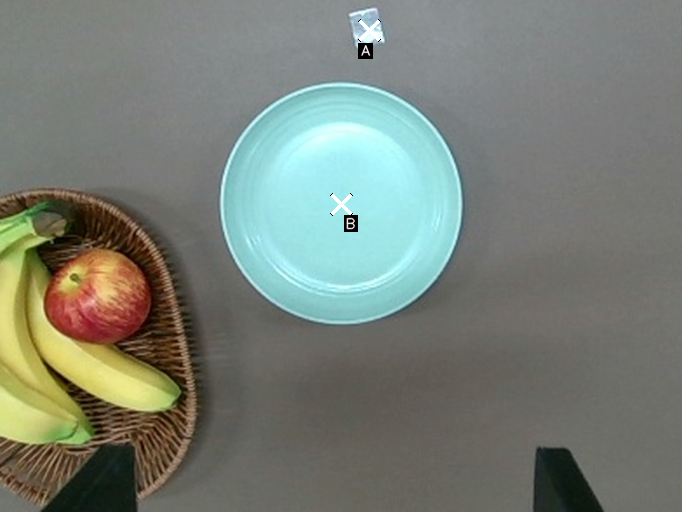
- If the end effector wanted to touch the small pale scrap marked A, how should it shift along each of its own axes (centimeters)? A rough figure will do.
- Right by 0 centimetres; up by 17 centimetres; forward by 41 centimetres.
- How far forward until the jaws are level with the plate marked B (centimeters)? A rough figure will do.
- 41 centimetres.
